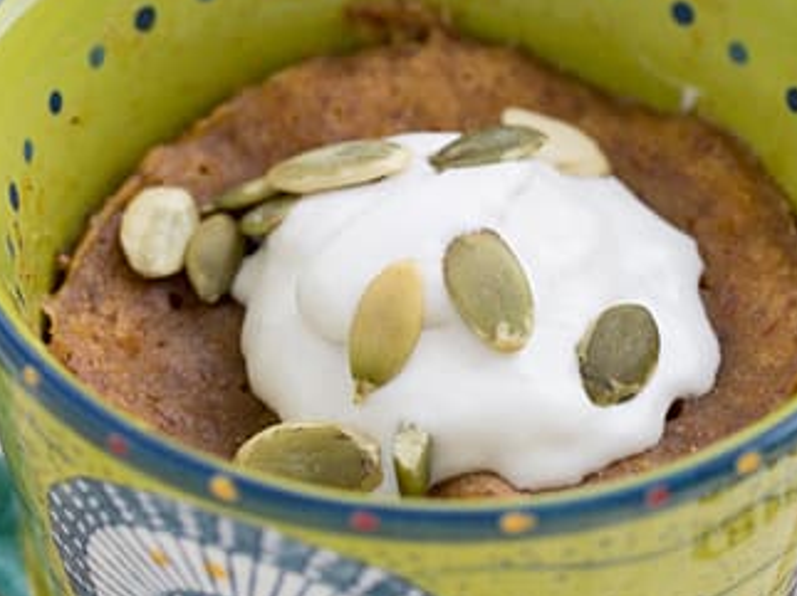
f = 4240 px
1. The pumpkin seed at pixel (384, 327), length end to end? Roughly is fine. Reply in plain English.
Physically, the pumpkin seed at pixel (384, 327) is about 15mm in length.
2. will need to grip the pumpkin seed at pixel (384, 327), how wide is it
Roughly is fine. Reply in plain English.
Edge to edge, the pumpkin seed at pixel (384, 327) spans 7mm.
3. how long the dollop of whipped cream at pixel (451, 359) is? Roughly is fine. Reply in plain English.
The maximum extent of the dollop of whipped cream at pixel (451, 359) is roughly 49mm.
